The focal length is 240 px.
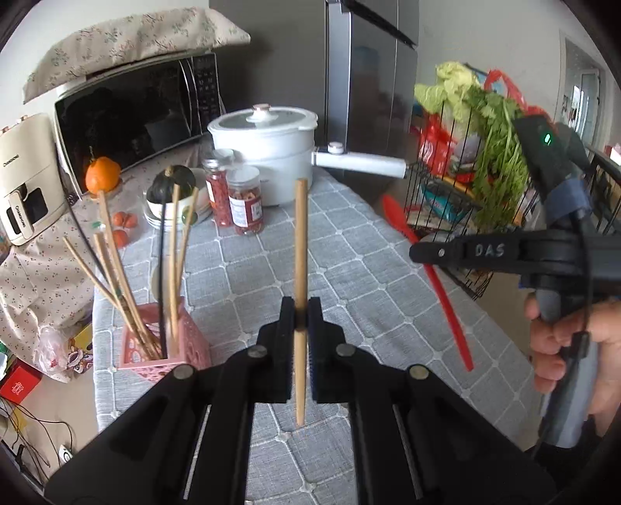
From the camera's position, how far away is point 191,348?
20.8 centimetres

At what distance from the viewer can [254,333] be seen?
11.58 inches

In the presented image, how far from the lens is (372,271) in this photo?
0.371 m

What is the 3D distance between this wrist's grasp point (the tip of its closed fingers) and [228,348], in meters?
0.198

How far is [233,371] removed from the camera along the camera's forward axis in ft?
0.207

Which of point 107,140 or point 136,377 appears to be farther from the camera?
point 107,140

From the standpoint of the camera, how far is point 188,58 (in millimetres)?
414

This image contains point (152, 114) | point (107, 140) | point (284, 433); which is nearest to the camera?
point (284, 433)

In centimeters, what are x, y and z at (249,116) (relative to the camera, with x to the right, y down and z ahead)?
(-10.6, -26.9, 44.6)

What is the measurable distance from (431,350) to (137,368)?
34.0cm

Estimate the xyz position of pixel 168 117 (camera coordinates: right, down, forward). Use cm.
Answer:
(-33.2, -32.1, 47.3)

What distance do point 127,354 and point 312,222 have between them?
0.383 meters

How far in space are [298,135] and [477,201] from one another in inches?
13.16

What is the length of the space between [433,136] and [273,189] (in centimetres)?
35.2

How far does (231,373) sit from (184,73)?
2.131 feet

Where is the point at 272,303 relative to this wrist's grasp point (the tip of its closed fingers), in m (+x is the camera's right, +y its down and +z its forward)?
(-0.039, 0.048, 0.200)

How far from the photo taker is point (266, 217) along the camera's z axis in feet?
1.563

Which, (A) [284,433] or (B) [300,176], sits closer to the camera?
(A) [284,433]

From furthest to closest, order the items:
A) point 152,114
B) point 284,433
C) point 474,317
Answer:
point 152,114 → point 474,317 → point 284,433

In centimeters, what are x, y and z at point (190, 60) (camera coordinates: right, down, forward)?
(-27.5, -46.3, 42.1)

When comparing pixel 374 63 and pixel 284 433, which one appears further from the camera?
pixel 374 63

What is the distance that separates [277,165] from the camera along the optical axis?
427 mm

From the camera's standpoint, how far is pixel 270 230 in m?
0.448

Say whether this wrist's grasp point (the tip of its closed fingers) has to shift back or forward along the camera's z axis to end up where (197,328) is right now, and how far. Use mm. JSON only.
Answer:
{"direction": "forward", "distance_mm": 118}

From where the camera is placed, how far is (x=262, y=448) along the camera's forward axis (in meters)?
0.181

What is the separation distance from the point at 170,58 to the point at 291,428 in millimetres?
736

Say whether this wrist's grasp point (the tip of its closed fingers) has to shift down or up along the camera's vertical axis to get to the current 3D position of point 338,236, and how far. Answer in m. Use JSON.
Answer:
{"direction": "up", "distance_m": 0.049}
